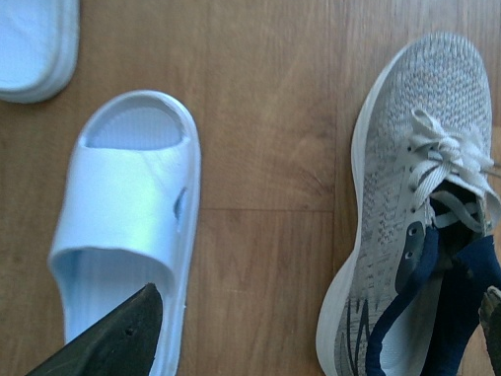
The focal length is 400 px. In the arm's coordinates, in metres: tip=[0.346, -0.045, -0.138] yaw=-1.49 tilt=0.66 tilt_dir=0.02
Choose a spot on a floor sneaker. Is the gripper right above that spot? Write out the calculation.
Floor sneaker: at (391, 200)
Spot straight below the gripper: (275, 277)
Gap right in the picture: about 0.065 m
Gap up in the picture: about 0.049 m
Picture right, in the arm's axes = (cos(yaw), sin(yaw)) = (cos(-1.49), sin(-1.49)) = (0.081, -0.997)
Picture up, in the arm's axes = (-sin(yaw), cos(yaw)) = (0.997, 0.081)
Move = gap right * picture right + gap up * picture up = 0.065 * (0.081, -0.997) + 0.049 * (0.997, 0.081) = (0.054, -0.061) m
New position = tip + move = (0.346, -0.045) + (0.054, -0.061) = (0.400, -0.106) m
Distance to move = sqrt(0.054^2 + (-0.061)^2) = 0.081 m
Lined up (within 0.02 m)? 0.081 >= 0.02, so no
